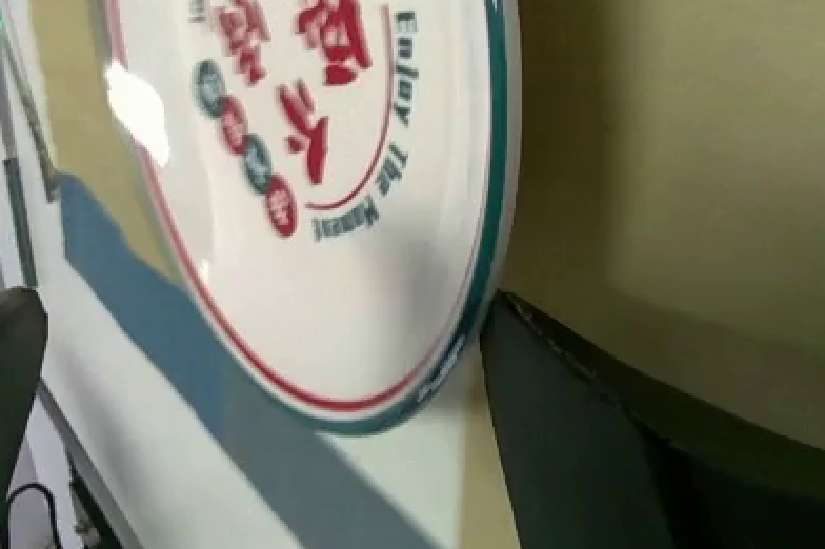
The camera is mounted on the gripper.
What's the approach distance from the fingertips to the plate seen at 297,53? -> Around 83 millimetres
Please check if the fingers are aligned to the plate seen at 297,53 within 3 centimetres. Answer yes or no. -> Yes
